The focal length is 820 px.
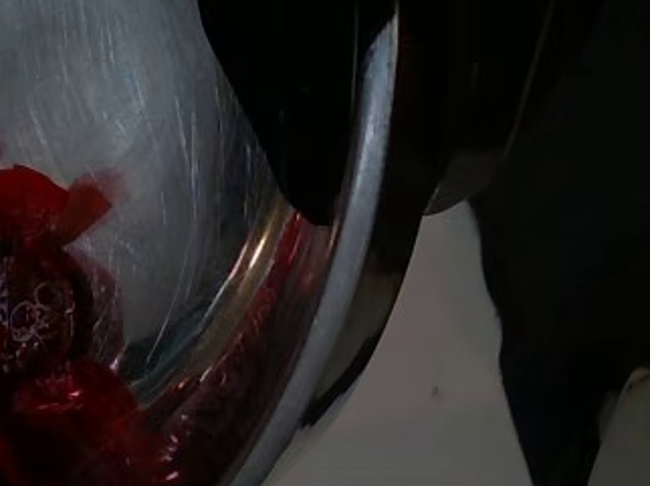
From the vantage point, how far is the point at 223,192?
12.7cm

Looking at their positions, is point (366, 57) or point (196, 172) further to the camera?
point (196, 172)

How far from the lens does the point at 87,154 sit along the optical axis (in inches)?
5.65

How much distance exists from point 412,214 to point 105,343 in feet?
0.26

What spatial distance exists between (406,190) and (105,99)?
0.285 ft

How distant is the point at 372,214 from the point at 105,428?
7.9 centimetres

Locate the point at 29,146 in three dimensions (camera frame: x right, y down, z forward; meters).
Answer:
(-0.055, -0.018, 0.151)

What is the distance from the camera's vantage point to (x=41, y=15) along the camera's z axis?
14.9 centimetres

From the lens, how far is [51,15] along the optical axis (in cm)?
14.8

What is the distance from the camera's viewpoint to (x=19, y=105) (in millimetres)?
152

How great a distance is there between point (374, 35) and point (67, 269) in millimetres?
93

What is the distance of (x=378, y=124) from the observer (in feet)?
0.22

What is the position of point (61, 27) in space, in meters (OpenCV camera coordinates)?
(-0.047, -0.039, 0.147)

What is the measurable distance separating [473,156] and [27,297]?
94mm

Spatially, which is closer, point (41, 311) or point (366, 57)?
point (366, 57)

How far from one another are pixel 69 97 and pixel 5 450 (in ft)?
0.20

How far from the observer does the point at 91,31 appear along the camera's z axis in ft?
0.47

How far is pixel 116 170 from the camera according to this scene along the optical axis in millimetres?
140

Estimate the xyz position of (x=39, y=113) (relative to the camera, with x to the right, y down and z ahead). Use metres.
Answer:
(-0.052, -0.024, 0.149)

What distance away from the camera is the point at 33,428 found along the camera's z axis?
13.2cm
